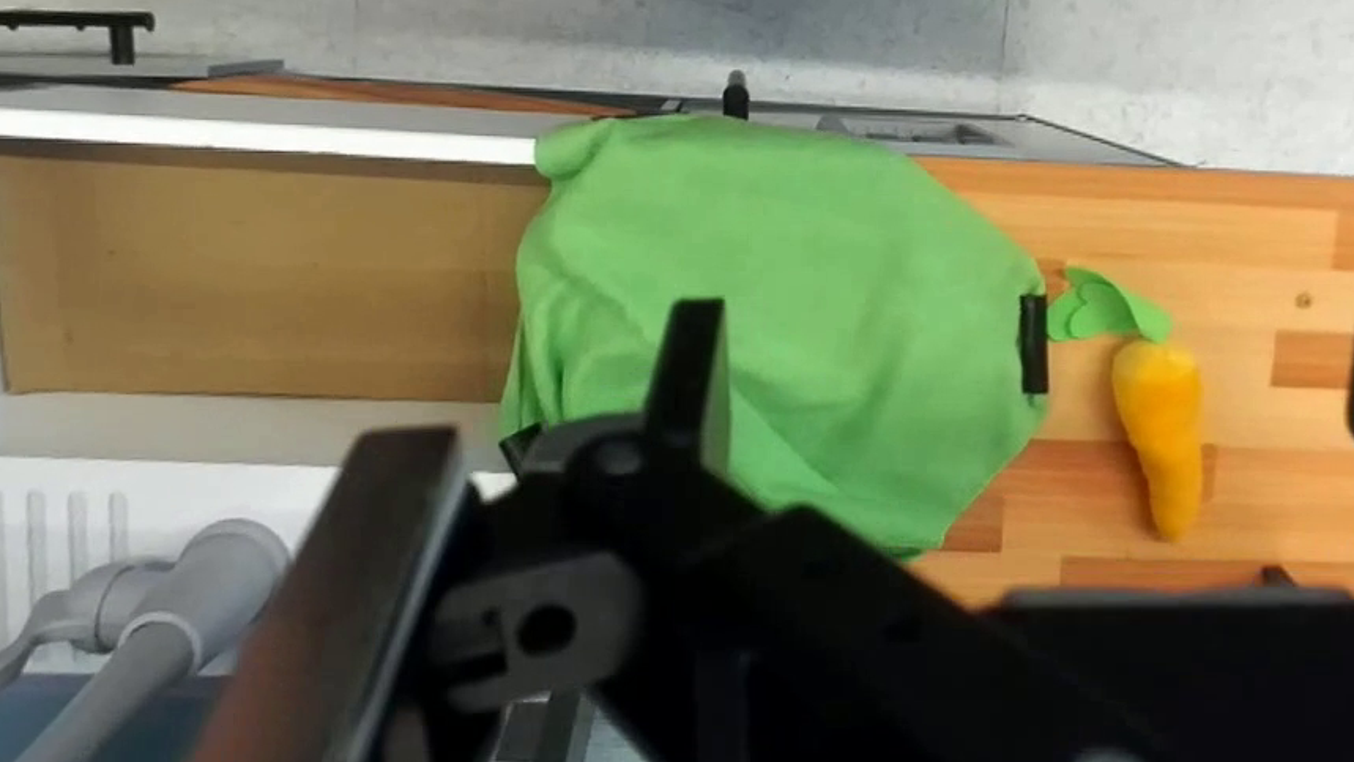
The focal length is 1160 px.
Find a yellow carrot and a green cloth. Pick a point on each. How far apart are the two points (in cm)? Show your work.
Yellow carrot: at (1165, 431), depth ~ 54.2 cm
Green cloth: at (820, 287), depth ~ 55.6 cm
Gap in the image plane ~ 17.5 cm
Depth gap = 55.6 - 54.2 = 1.4 cm
Straight-line distance = sqrt(gap in the image plane**2 + depth gap**2) = sqrt(17.5**2 + 1.4**2) = 17.6 cm
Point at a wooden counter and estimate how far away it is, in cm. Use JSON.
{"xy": [1247, 239], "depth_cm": 57.1}
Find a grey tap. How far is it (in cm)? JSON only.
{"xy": [234, 571], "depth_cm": 54.3}
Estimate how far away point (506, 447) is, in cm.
58.1
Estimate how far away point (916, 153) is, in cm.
57.4
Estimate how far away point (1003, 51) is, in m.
1.108
